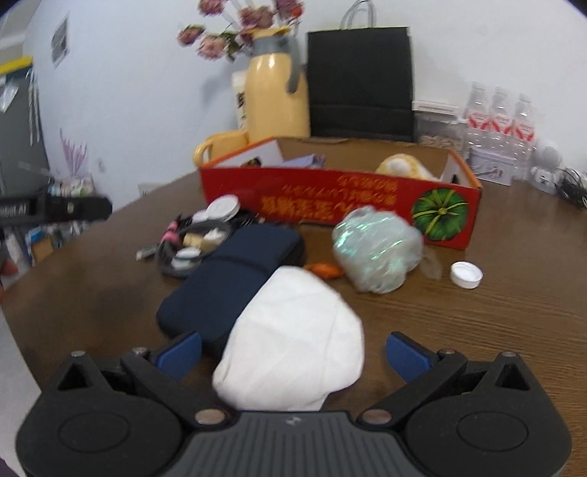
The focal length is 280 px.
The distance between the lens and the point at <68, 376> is 58 millimeters.
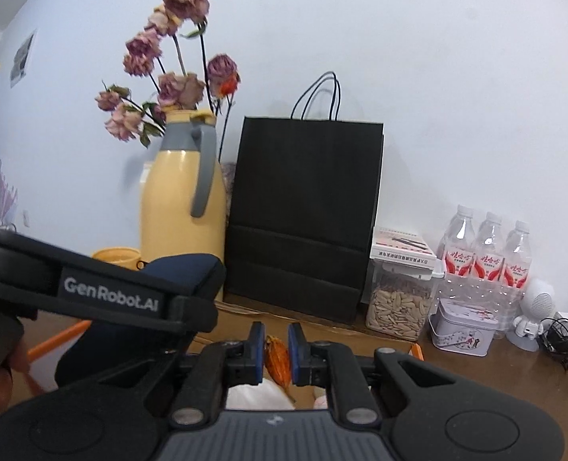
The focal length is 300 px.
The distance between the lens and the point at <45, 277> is 63 millimeters.
